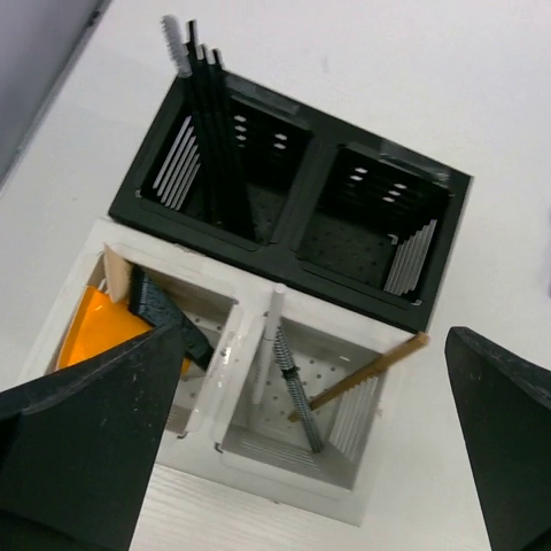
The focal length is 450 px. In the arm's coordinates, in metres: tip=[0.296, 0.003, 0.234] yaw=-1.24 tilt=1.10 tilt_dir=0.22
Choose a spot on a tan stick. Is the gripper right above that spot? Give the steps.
Tan stick: pixel (380, 364)
Spot straight below the gripper: (283, 350)
Error right in the picture ≈ 0.051 m
Error up in the picture ≈ -0.008 m
Picture right, in the arm's axes = (cos(yaw), sin(yaw)) = (cos(-1.24), sin(-1.24)) = (0.325, -0.946)
Picture up, in the arm's axes = (-sin(yaw), cos(yaw)) = (0.946, 0.325)
Move = error right · picture right + error up · picture up = 0.051 · (0.325, -0.946) + (-0.008) · (0.946, 0.325) = (0.009, -0.051) m
New position = tip + move = (0.296, 0.003) + (0.009, -0.051) = (0.305, -0.048) m
Length of the move = √(0.009² + (-0.051)²) = 0.052 m
Lined up (within 0.02 m)? 0.052 ≥ 0.02, so no
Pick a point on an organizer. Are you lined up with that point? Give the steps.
Organizer: pixel (355, 212)
Spot straight below the gripper: (283, 350)
Error right in the picture ≈ 0.059 m
Error up in the picture ≈ 0.111 m
Picture right, in the arm's axes = (cos(yaw), sin(yaw)) = (cos(-1.24), sin(-1.24)) = (0.325, -0.946)
Picture up, in the arm's axes = (-sin(yaw), cos(yaw)) = (0.946, 0.325)
Move = error right · picture right + error up · picture up = 0.059 · (0.325, -0.946) + 0.111 · (0.946, 0.325) = (0.124, -0.020) m
New position = tip + move = (0.296, 0.003) + (0.124, -0.020) = (0.420, -0.017) m
Length of the move = √(0.124² + (-0.020)²) = 0.126 m
Lined up (within 0.02 m)? 0.126 ≥ 0.02, so no
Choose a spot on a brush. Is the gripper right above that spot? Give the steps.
Brush: pixel (150, 304)
Spot straight below the gripper: (283, 350)
Error right in the picture ≈ -0.071 m
Error up in the picture ≈ 0.021 m
Picture right, in the arm's axes = (cos(yaw), sin(yaw)) = (cos(-1.24), sin(-1.24)) = (0.325, -0.946)
Picture up, in the arm's axes = (-sin(yaw), cos(yaw)) = (0.946, 0.325)
Move = error right · picture right + error up · picture up = -0.071 · (0.325, -0.946) + 0.021 · (0.946, 0.325) = (-0.003, 0.074) m
New position = tip + move = (0.296, 0.003) + (-0.003, 0.074) = (0.293, 0.077) m
Length of the move = √((-0.003)² + 0.074²) = 0.074 m
Lined up (within 0.02 m)? 0.074 ≥ 0.02, so no
